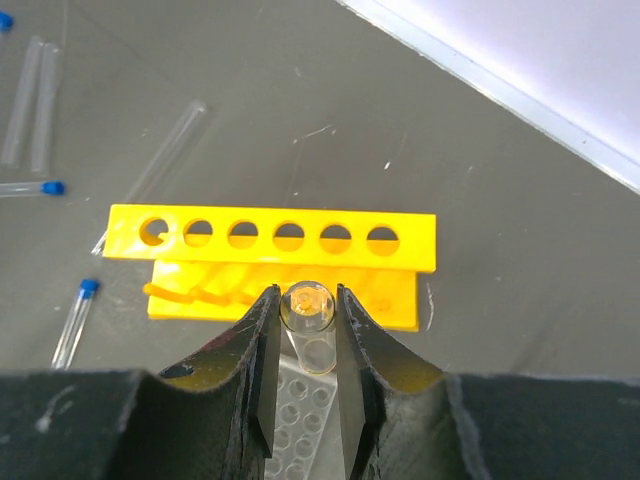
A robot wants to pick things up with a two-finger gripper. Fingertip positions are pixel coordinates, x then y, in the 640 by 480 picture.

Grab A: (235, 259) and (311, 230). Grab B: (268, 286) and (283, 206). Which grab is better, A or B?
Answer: B

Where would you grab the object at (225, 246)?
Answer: [[270, 285], [276, 206]]

